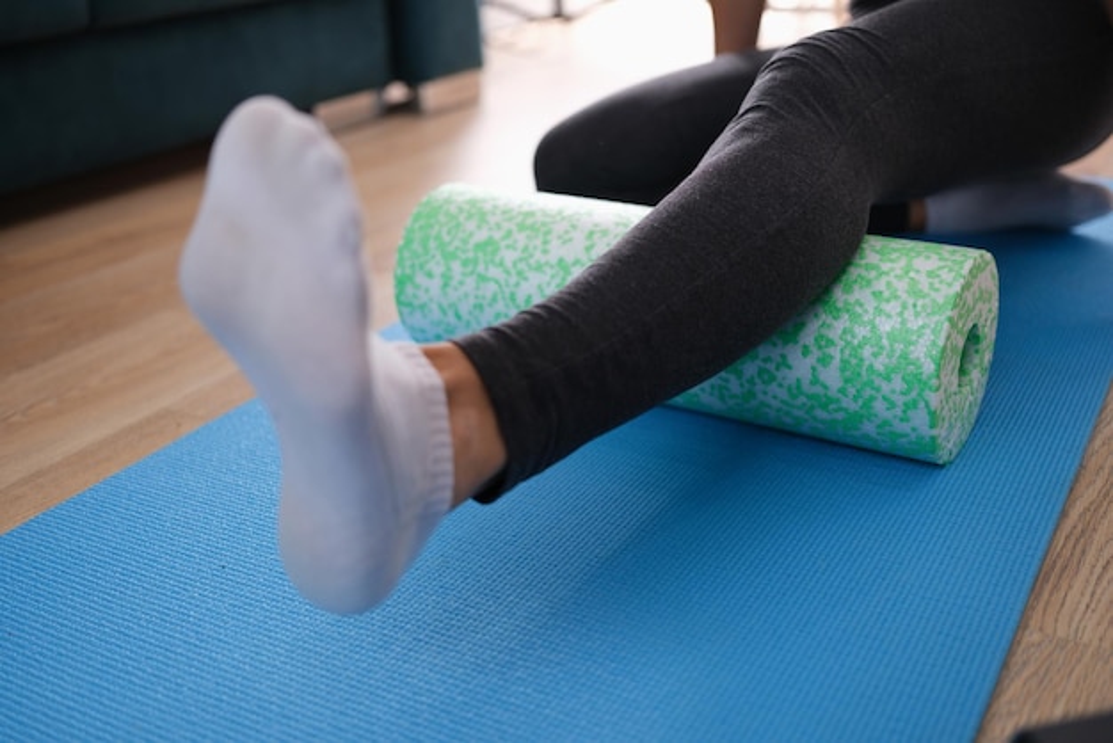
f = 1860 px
- max-extent winner the white sock located at column 319, row 358 vs the green and white foam roller located at column 795, row 377: green and white foam roller
- camera-nearest of the white sock located at column 319, row 358 and the green and white foam roller located at column 795, row 377: white sock
- object width the white sock located at column 319, row 358 (cm): 8
